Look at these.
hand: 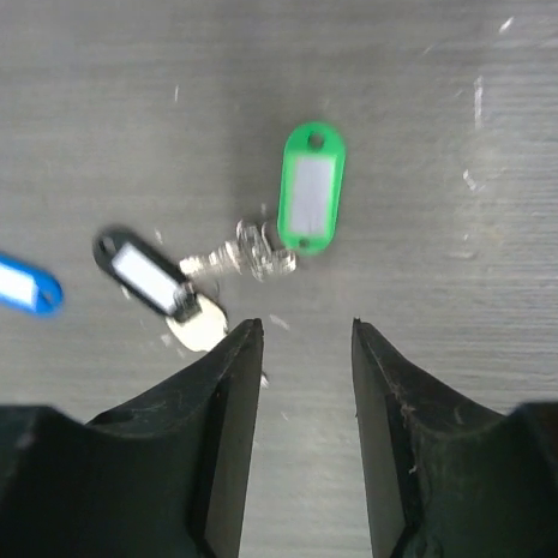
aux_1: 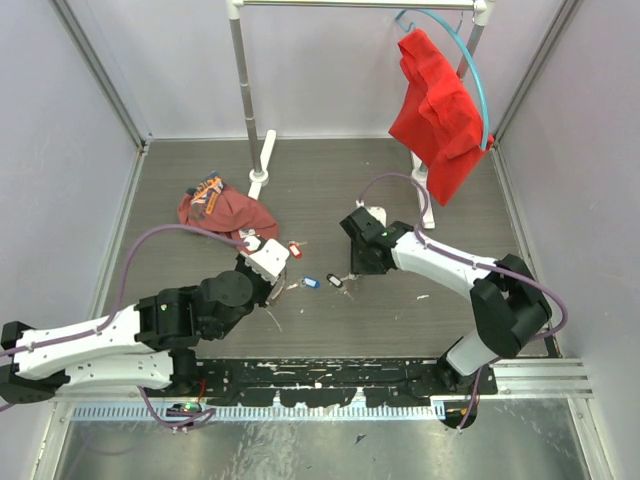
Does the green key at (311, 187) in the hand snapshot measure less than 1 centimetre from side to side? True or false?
False.
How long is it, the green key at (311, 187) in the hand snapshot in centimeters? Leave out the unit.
5.1
